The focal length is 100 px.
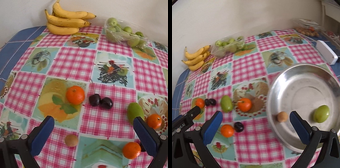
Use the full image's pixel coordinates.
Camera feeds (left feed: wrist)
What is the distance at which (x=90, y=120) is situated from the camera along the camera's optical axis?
0.626 ft

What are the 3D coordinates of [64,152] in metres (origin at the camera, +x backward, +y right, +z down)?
(-0.155, -0.043, 0.139)

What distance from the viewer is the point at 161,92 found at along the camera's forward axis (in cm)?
21.0

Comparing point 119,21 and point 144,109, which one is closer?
point 144,109

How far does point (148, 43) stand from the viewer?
0.854ft

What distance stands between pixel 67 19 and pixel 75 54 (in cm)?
17.9

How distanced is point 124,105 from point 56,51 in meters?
0.269

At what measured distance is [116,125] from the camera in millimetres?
180

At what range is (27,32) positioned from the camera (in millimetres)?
435

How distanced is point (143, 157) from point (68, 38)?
45.1cm

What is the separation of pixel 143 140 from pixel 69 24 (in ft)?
1.340

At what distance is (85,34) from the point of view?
1.191ft

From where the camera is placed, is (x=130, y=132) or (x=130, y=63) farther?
(x=130, y=63)

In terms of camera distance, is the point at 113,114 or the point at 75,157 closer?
the point at 75,157

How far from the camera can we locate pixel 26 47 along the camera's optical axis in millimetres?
342

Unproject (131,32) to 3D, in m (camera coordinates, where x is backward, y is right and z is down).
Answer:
(-0.327, 0.198, -0.228)

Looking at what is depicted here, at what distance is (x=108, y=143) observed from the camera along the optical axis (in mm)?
161
